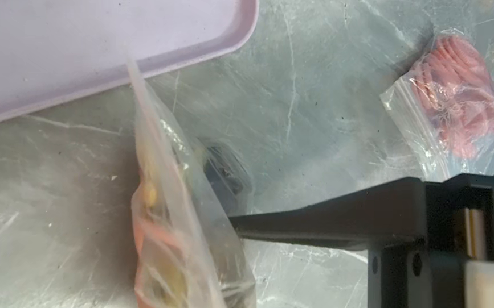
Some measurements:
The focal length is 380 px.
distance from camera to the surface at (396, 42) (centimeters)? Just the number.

36.4

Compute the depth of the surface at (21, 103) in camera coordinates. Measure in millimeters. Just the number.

170

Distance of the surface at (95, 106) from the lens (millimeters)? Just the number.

191

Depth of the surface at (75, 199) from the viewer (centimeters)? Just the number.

18.7

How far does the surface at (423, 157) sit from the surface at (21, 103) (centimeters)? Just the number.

29.7

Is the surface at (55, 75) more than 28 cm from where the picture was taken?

Nope

